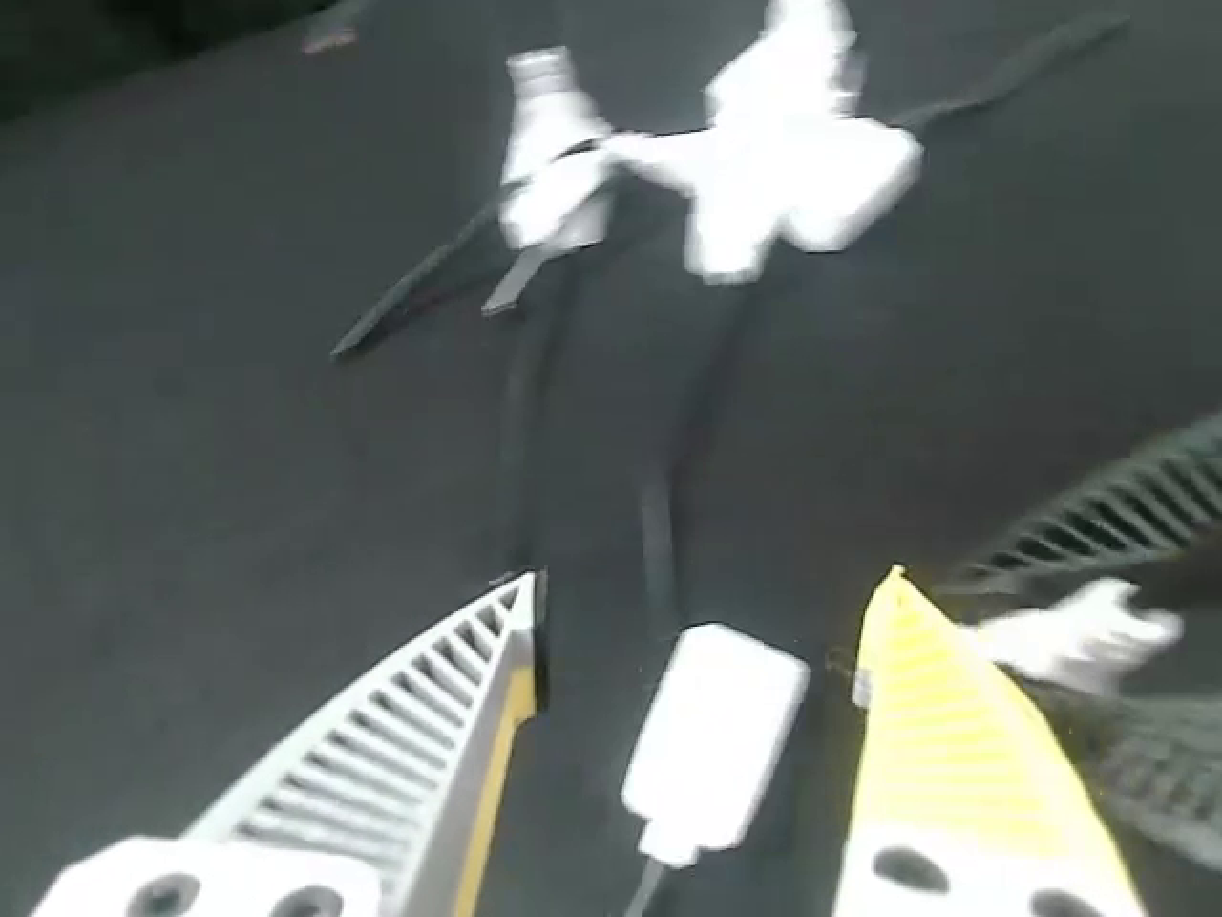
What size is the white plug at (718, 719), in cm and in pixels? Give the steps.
Physical span ≈ 6.1 cm
Edges: (661, 863), (752, 638)
Apparent span = √((752 − 661)² + (863 − 638)²) = 243 px
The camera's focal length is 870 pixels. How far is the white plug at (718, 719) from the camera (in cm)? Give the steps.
Distance from the camera = focal length × physical span / apparent span = 870 × 6.1 / 243 = 21.8 cm
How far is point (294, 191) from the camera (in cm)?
33.1
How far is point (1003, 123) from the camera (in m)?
0.32
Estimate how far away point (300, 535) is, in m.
0.27
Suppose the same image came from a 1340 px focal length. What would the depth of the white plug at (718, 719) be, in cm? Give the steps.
Distance from the camera = focal length × physical span / apparent span = 1340 × 6.1 / 243 = 33.6 cm
